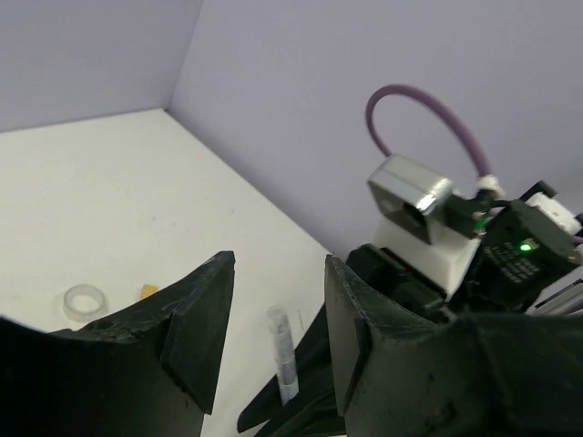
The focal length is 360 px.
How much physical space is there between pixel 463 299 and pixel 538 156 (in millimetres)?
522

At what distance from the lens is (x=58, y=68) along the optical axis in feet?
2.116

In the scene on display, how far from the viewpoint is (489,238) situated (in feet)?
0.772

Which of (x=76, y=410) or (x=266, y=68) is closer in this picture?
(x=76, y=410)

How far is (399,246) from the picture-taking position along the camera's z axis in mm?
217

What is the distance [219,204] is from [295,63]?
34.9 centimetres

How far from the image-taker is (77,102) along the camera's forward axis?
2.393 feet

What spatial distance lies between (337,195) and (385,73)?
0.283m

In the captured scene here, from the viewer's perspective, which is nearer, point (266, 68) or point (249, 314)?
point (249, 314)

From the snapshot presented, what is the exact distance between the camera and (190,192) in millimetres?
777

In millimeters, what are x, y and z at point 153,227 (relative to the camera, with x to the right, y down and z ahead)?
(-255, 10, 660)

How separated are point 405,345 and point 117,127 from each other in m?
0.896

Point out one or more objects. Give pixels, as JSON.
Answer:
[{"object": "small tan block", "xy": [148, 291]}, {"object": "clear tape ring", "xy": [84, 300]}]

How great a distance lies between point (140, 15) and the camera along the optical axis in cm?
70.5

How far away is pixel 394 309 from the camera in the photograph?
88 millimetres

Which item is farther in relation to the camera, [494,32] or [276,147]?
[276,147]

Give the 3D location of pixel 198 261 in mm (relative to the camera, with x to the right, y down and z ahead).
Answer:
(-171, 73, 655)

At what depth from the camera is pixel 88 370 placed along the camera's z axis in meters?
0.050
